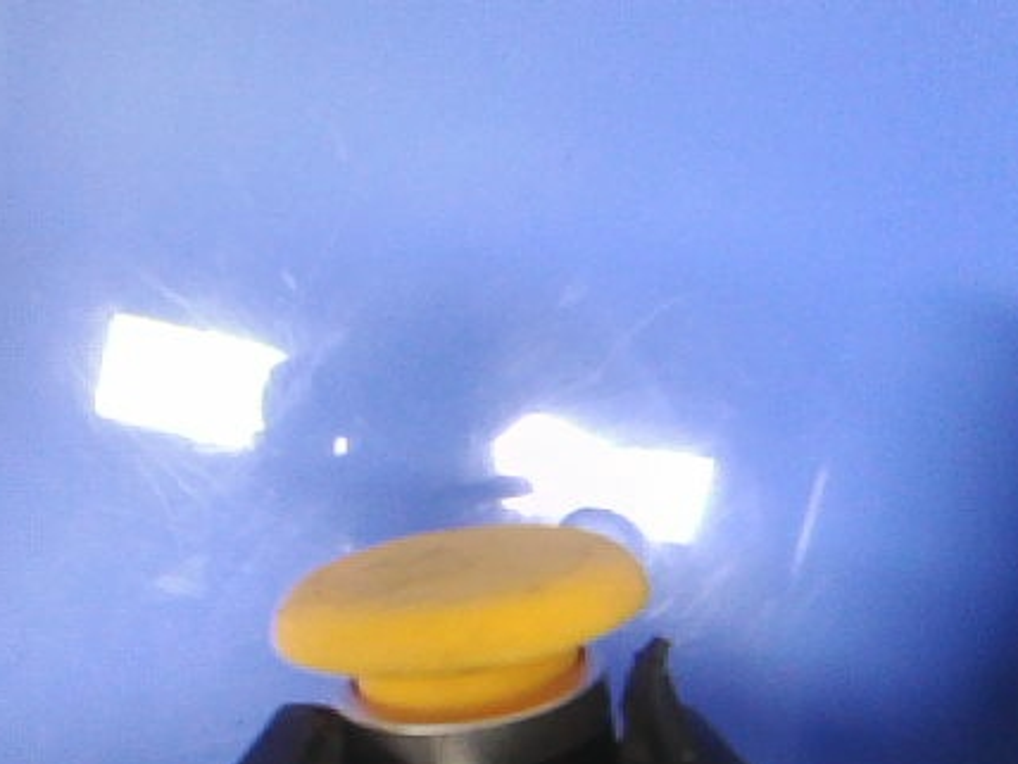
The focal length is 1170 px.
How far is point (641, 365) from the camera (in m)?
0.18
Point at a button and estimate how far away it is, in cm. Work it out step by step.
Position in the image: (462, 624)
Edge pixels: (278, 649), (646, 603)
Size in the image = sqrt((646 - 278)**2 + (649 - 603)**2) = 371 px
Physical size ~ 3.7 cm
Distance = focal length * physical size / size in the image = 1170 * 3.7 / 371 = 11.7 cm
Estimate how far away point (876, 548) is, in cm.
18.0
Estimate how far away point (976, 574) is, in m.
0.18
